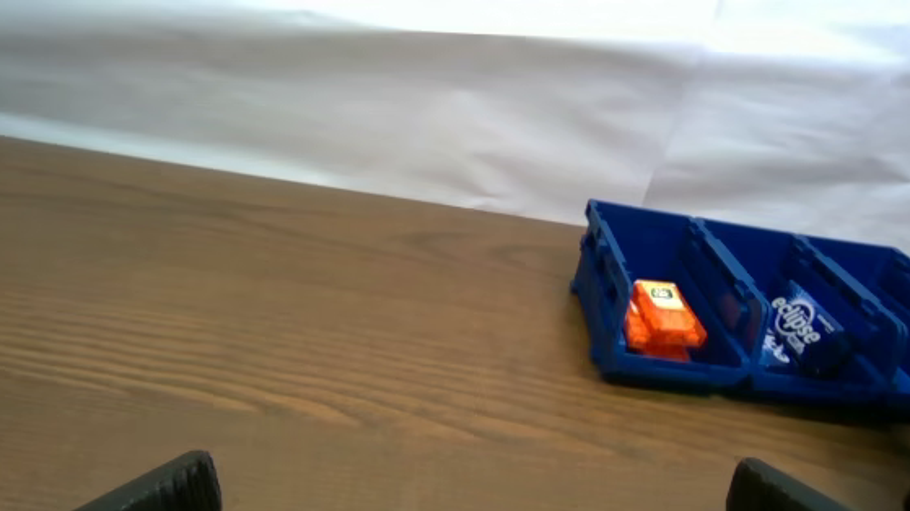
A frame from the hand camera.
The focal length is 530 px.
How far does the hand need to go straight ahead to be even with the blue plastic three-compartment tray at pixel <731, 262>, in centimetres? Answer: 31.3
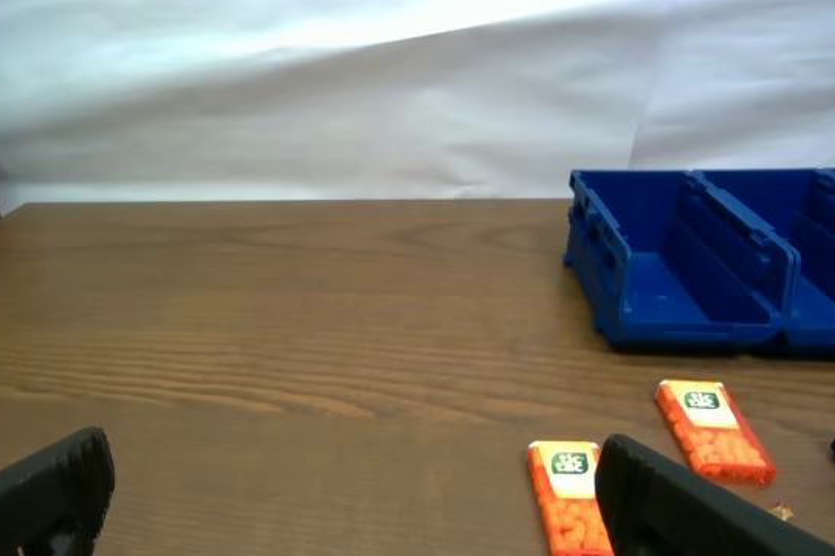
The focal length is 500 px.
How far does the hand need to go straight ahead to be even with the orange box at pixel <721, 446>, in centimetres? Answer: 14.9
